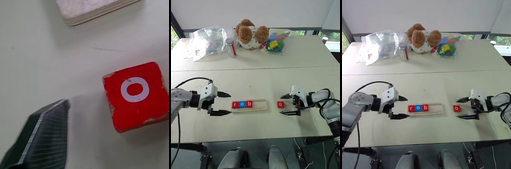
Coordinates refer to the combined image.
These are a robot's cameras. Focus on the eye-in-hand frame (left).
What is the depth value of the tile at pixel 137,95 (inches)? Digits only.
4.0

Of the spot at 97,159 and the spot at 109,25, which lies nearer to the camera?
spot at 97,159

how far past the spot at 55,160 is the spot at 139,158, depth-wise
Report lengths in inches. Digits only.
0.9

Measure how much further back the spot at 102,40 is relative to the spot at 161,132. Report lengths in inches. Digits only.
0.9

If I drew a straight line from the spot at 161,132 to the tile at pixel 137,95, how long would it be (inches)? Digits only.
1.0

